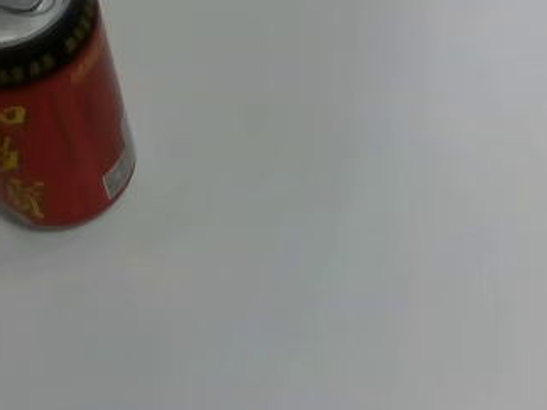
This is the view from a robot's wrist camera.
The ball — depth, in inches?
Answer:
ball not visible
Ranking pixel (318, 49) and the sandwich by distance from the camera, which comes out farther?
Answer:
not found
At which pixel can you see a red can, and how far away, in inches?
Answer:
(27, 83), 12.3 inches
